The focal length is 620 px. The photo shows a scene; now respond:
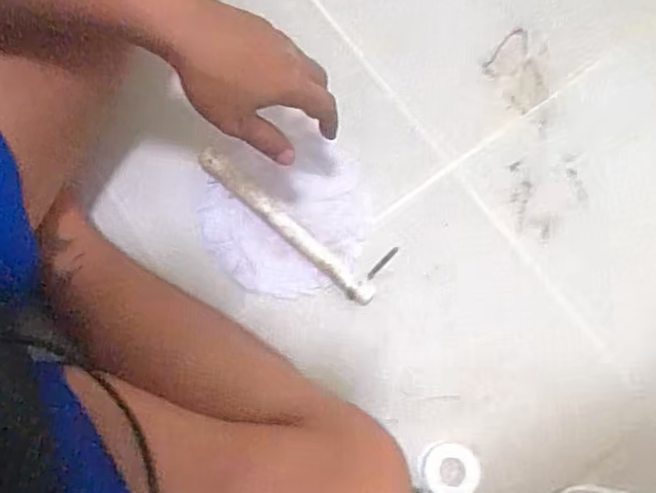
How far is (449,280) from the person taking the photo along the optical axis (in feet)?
2.12

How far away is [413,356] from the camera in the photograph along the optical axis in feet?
2.03

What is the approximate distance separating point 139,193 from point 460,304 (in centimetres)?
34.3

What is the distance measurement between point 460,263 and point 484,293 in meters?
0.04

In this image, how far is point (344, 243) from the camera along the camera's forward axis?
0.63 meters

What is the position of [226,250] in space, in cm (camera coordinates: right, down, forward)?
(-10.3, 0.3, 61.1)

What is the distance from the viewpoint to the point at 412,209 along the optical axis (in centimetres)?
65.2

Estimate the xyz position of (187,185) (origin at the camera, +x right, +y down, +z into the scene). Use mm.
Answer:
(-144, -62, 614)

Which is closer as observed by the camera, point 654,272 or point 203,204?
point 203,204

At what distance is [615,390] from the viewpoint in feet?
2.08

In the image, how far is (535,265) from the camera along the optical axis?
0.66 m

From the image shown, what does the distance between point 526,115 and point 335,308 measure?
29.2cm

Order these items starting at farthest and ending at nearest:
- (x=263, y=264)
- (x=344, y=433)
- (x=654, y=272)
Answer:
(x=654, y=272), (x=263, y=264), (x=344, y=433)

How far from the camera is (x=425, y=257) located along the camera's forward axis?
64.3cm

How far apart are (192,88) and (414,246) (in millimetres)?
313

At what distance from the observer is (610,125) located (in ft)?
2.35

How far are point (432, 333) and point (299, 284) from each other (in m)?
0.14

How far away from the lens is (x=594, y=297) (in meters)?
0.66

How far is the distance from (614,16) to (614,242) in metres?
0.26

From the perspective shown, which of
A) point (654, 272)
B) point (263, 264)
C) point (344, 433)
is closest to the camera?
point (344, 433)

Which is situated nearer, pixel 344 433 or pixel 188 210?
pixel 344 433

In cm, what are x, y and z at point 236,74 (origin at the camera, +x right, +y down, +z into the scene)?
(-6.2, -11.4, 40.6)

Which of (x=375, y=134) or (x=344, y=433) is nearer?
(x=344, y=433)
